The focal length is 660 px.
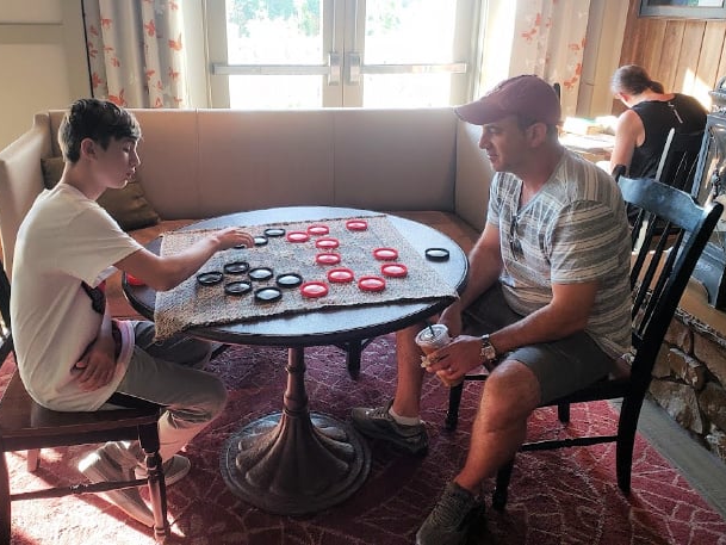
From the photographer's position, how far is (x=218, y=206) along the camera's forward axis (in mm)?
2954

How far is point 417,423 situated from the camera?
6.74 feet

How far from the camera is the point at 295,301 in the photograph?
4.81 feet

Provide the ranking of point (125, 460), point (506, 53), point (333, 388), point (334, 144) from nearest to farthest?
1. point (125, 460)
2. point (333, 388)
3. point (334, 144)
4. point (506, 53)

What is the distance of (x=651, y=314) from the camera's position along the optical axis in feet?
5.97

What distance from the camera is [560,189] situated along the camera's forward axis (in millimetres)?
1602

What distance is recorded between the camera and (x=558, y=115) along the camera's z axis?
5.42 ft

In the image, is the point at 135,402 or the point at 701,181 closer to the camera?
the point at 135,402

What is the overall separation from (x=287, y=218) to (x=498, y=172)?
0.67 meters

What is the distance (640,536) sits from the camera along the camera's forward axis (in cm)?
176

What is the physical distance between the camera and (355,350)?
7.98ft

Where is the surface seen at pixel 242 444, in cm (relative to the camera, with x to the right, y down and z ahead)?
(-37, 53, 203)

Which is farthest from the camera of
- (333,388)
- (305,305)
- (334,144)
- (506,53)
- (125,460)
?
(506,53)

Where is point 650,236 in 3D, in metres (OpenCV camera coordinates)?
(0.79, -0.10, 1.85)

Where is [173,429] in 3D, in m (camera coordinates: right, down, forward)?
(-0.48, 0.40, 1.65)

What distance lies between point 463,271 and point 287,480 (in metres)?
0.77

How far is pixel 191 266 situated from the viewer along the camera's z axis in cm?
147

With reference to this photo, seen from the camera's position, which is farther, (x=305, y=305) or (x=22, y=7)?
(x=22, y=7)

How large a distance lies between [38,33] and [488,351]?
2937 mm

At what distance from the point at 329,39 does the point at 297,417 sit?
8.69 ft

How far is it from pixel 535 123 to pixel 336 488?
112 centimetres

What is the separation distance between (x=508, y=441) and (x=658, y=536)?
55 centimetres
